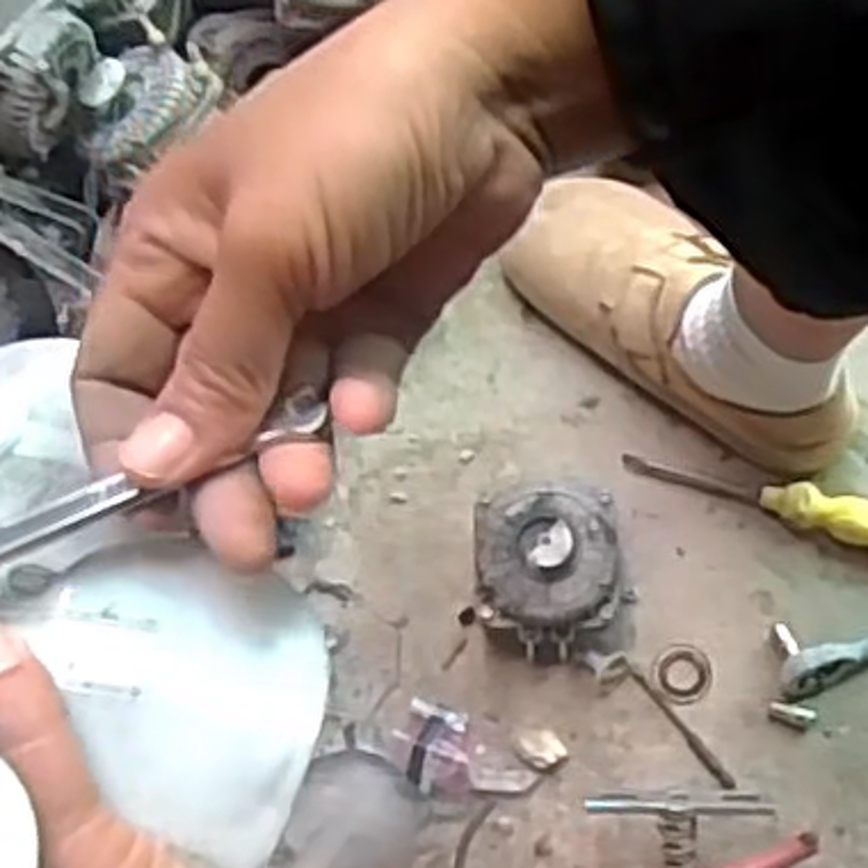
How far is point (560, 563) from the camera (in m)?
0.749
